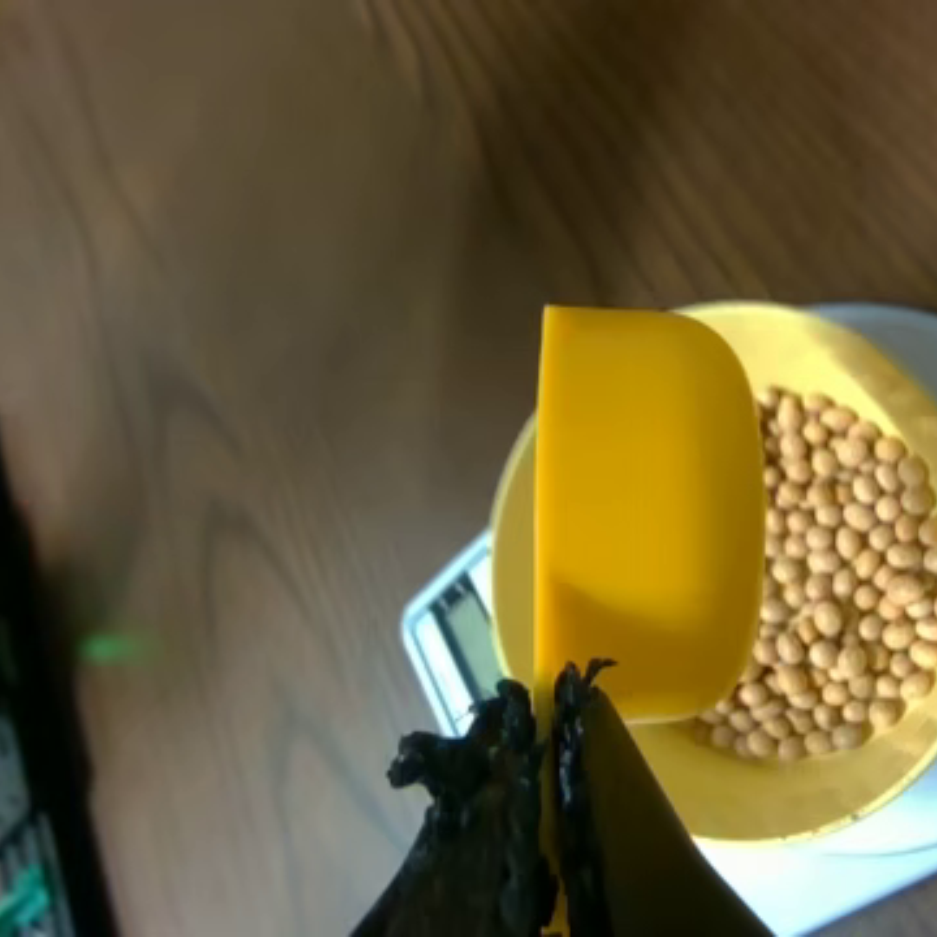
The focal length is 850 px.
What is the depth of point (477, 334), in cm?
34.4
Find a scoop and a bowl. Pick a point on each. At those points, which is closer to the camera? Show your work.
Scoop: at (646, 456), depth ≈ 11.4 cm
Bowl: at (745, 802), depth ≈ 19.2 cm
Compare the depths: 11.4 < 19.2
Answer: scoop
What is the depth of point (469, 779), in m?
0.079
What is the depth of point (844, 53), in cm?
27.2
